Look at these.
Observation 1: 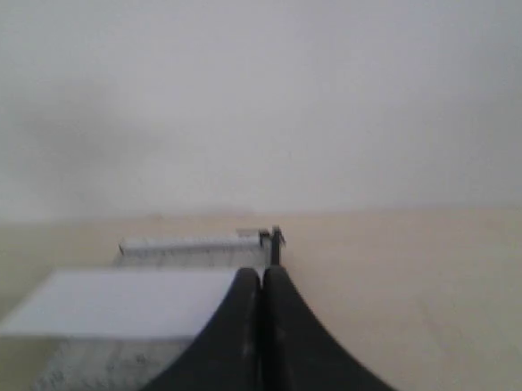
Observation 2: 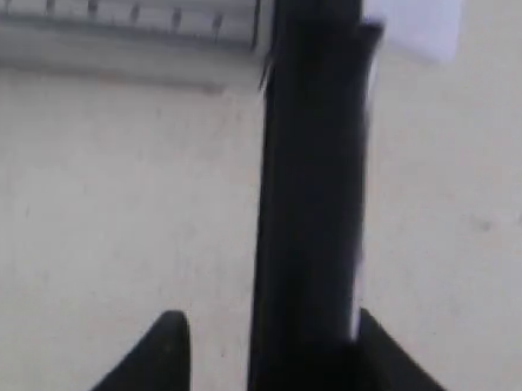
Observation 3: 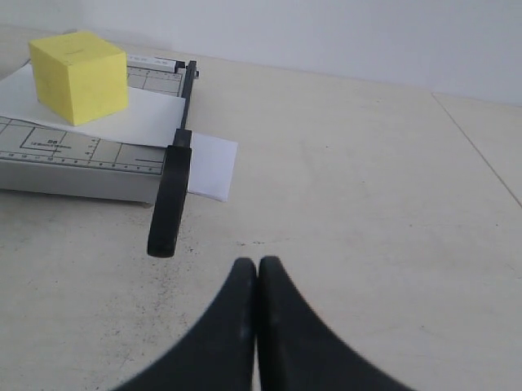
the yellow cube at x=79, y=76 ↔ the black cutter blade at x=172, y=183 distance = 14.5 centimeters
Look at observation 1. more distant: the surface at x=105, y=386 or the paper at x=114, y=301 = the paper at x=114, y=301
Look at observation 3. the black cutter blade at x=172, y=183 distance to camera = 29.5 centimeters
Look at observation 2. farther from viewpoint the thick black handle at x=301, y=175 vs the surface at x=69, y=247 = the surface at x=69, y=247
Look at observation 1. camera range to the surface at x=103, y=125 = 62.4 centimeters
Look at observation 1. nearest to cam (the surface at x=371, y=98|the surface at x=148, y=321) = the surface at x=148, y=321
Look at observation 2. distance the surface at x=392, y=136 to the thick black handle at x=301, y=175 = 9.5 centimeters
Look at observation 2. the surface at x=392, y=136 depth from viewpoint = 17.6 centimeters
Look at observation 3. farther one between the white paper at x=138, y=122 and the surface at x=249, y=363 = the white paper at x=138, y=122
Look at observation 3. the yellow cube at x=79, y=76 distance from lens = 35.5 centimeters
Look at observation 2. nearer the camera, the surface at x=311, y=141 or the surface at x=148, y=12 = the surface at x=311, y=141
